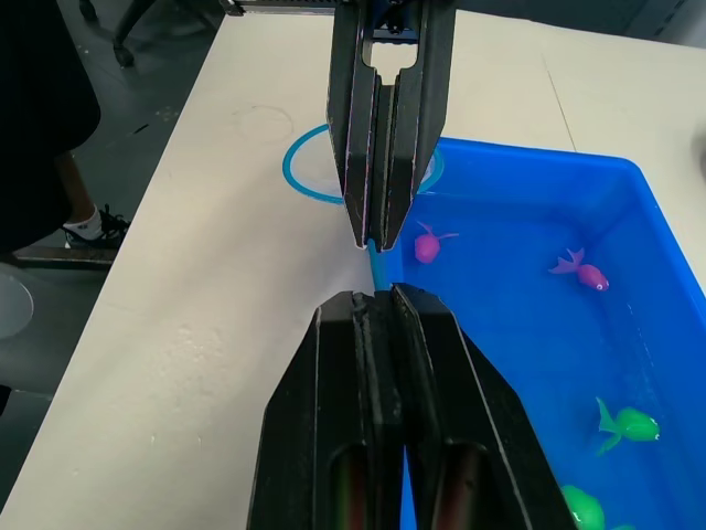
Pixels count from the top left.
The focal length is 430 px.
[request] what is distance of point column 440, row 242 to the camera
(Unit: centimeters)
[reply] 30.7 centimeters from the camera.
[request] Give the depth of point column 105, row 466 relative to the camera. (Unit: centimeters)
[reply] The camera is 22.8 centimeters from point column 105, row 466.
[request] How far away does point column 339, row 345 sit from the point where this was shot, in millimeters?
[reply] 68 millimeters from the camera.
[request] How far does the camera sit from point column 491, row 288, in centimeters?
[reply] Point column 491, row 288 sits about 29.6 centimeters away.
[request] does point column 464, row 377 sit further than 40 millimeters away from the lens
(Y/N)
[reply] Y
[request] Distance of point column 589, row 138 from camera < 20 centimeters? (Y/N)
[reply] N
